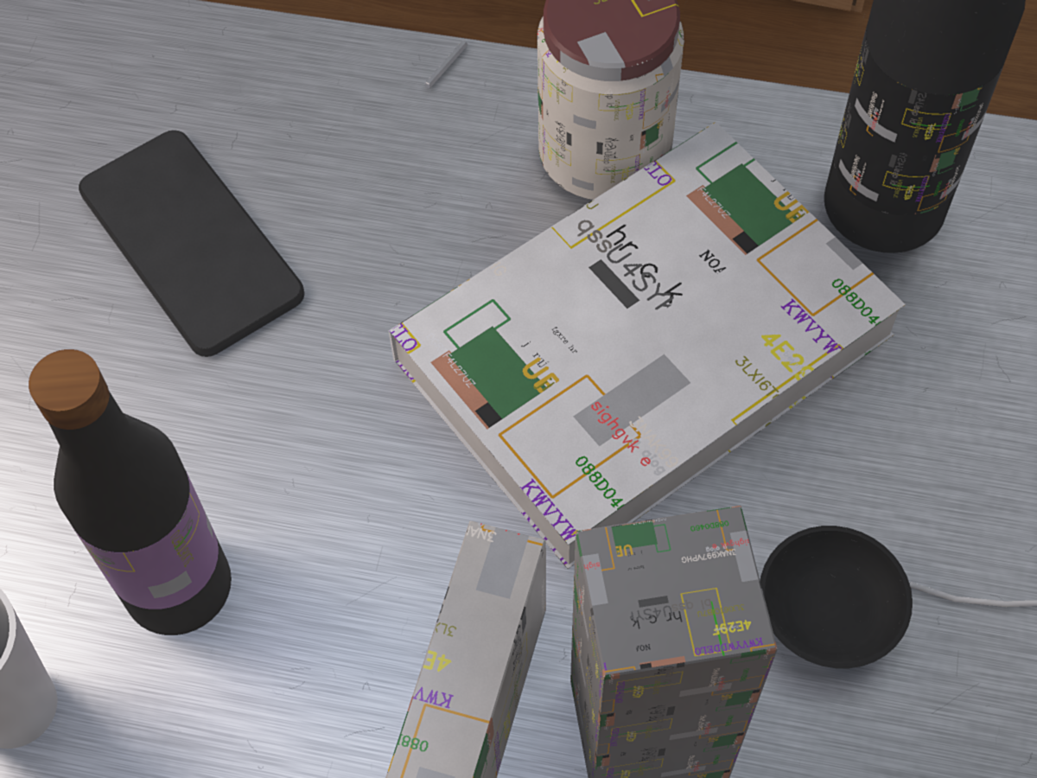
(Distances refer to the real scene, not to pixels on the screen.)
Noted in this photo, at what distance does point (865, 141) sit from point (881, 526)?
21.7 centimetres

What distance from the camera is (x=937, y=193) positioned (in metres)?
0.918

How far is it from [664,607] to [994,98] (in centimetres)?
145.8

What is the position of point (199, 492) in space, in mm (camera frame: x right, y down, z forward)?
(-181, 59, 897)

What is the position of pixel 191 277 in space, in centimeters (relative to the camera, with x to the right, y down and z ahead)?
(-19.8, -6.8, 95.8)

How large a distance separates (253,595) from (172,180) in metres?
0.284

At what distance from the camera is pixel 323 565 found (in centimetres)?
87.4

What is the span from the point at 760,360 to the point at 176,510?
0.338m

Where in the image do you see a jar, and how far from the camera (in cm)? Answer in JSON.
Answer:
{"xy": [607, 89], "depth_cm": 89.2}

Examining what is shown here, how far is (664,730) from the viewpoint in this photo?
0.715m

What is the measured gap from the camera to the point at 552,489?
856 millimetres

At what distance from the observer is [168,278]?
95.7 centimetres

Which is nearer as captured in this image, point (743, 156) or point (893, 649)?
point (893, 649)

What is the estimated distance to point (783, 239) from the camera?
3.056 ft

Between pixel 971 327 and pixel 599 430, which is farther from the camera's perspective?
pixel 971 327

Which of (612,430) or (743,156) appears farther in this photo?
(743,156)

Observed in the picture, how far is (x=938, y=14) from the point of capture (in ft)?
2.610

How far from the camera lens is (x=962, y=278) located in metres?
0.957
